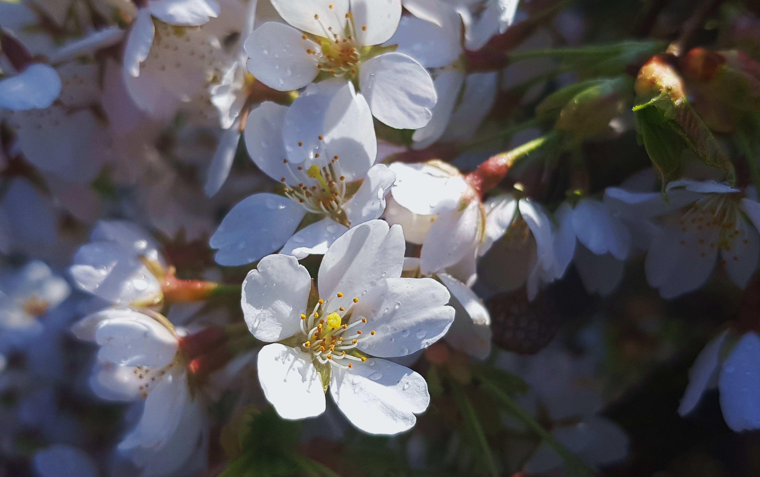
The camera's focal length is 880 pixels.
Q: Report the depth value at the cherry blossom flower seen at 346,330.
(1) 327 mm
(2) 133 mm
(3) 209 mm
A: 2
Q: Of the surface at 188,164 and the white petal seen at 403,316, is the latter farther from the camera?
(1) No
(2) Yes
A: 1
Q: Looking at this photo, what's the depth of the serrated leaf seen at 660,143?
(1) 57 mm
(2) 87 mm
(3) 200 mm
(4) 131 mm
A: 4
